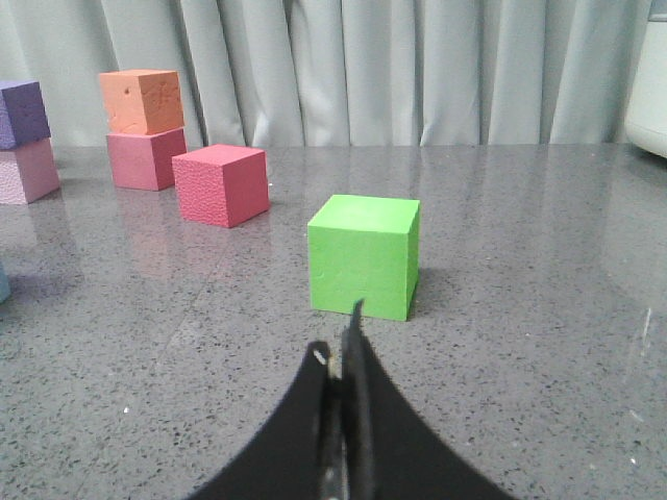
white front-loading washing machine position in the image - no white front-loading washing machine in this image
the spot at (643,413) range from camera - 9.4 inches
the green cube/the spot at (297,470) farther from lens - the green cube
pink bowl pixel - can't see any pink bowl
